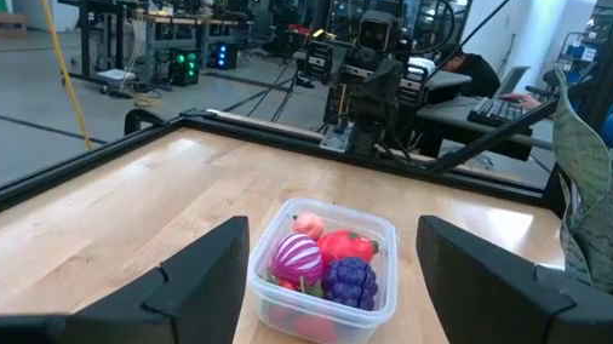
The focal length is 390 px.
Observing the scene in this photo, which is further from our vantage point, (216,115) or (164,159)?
(216,115)

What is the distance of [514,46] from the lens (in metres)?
3.737

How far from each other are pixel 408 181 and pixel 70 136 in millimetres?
2827

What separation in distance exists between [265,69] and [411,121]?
3746 millimetres

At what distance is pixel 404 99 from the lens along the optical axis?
1.915ft

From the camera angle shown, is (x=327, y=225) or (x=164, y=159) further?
(x=164, y=159)

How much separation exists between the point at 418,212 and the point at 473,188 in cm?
20.2

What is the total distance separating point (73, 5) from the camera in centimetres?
405.9

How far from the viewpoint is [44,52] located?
4.995 metres

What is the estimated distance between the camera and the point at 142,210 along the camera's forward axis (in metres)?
0.466

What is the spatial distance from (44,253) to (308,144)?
51.5cm

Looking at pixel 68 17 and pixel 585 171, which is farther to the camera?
pixel 68 17

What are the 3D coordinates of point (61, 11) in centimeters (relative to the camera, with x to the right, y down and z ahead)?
(-278.6, -182.2, 435.4)

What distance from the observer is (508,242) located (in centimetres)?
56.4

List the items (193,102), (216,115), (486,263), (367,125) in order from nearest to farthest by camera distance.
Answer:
(486,263)
(367,125)
(216,115)
(193,102)

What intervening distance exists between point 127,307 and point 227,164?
605 mm

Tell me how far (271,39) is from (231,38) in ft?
1.554

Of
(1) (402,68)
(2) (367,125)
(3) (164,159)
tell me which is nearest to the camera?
(1) (402,68)

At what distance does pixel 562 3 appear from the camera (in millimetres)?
3523

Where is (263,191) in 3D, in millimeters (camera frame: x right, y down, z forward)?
(-63, 29, 577)

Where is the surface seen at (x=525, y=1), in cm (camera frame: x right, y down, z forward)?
(201.2, -156.7, 359.3)

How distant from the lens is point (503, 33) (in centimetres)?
371.0

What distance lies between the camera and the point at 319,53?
59.9 cm
